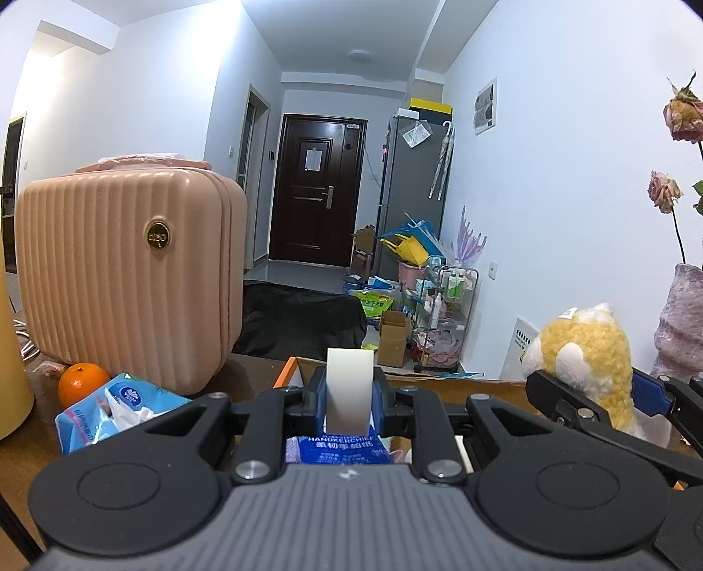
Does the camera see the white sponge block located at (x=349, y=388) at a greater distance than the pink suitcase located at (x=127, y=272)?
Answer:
no
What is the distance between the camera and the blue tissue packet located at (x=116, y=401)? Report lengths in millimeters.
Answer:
About 185 mm.
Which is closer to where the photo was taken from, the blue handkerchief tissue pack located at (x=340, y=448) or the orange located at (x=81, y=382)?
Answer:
It looks like the blue handkerchief tissue pack is nearer.
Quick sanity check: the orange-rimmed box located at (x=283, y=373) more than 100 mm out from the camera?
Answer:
yes
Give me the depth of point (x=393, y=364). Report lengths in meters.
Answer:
Somewhere near 2.041 m.
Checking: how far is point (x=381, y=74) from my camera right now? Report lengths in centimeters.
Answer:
Estimated at 349.4 cm.
